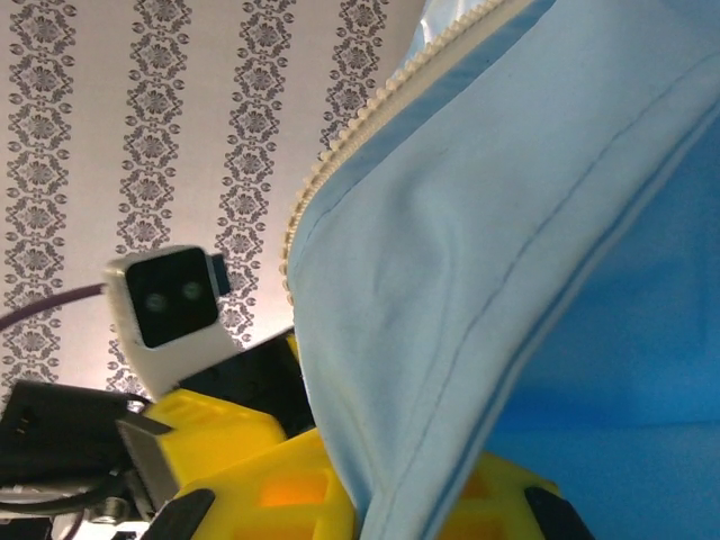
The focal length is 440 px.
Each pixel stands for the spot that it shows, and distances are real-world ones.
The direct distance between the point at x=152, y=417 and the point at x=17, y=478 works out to 4.5 inches.
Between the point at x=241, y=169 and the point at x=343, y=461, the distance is 24.5 inches.
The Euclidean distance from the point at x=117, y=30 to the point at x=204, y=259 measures 20.9 inches.
